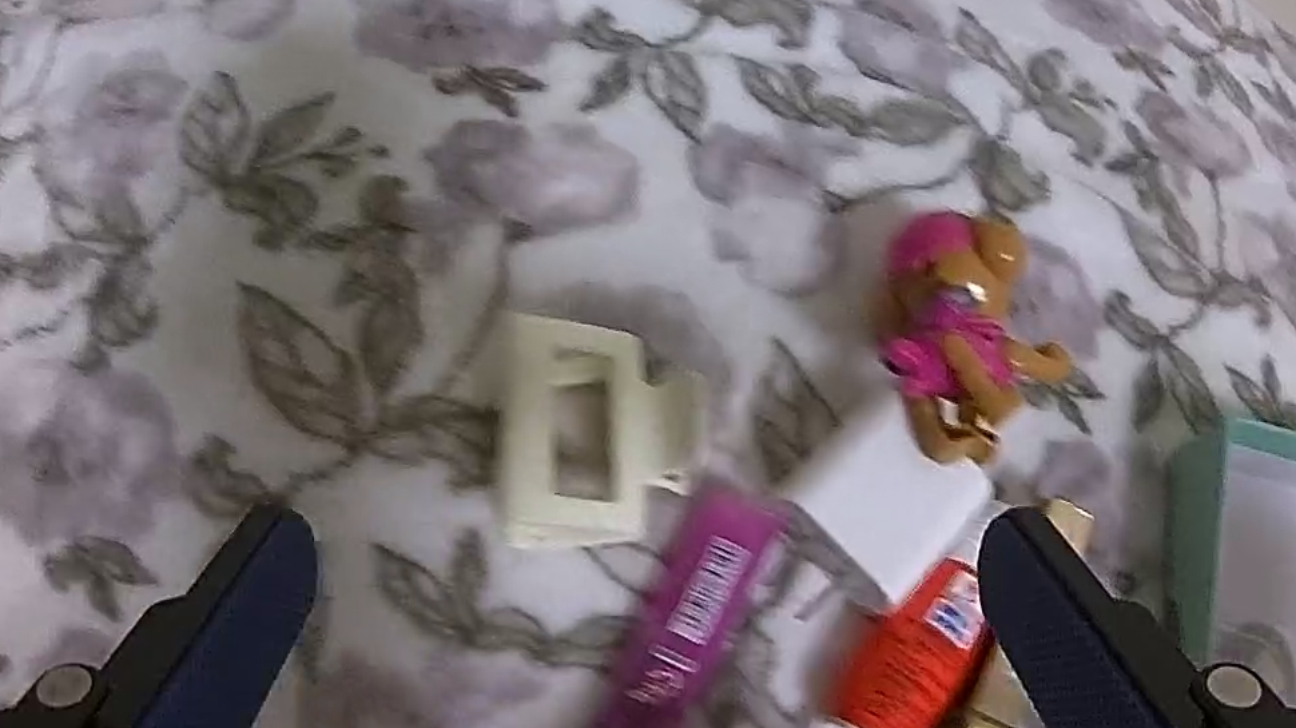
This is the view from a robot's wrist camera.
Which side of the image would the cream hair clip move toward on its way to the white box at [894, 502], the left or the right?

right

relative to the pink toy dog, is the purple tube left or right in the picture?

left

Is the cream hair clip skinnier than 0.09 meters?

yes

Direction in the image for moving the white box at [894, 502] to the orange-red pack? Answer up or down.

down

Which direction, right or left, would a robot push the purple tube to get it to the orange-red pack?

right

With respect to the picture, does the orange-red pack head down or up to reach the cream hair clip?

up

